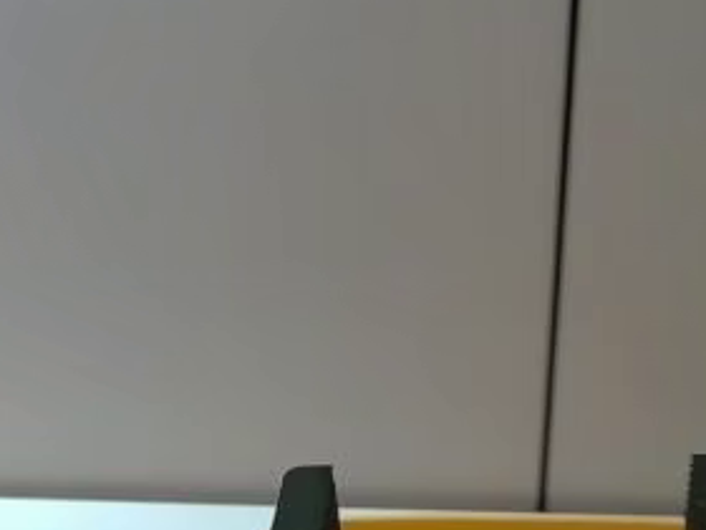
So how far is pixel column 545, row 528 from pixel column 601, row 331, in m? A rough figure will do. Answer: Roughly 0.17 m.
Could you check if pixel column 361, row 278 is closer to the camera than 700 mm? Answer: Yep
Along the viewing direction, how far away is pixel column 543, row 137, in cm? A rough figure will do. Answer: Close to 41 cm.
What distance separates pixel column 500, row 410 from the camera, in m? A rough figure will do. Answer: Somewhere near 0.47 m.
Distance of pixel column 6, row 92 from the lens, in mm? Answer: I'd estimate 432 mm.
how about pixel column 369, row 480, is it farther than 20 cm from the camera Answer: Yep
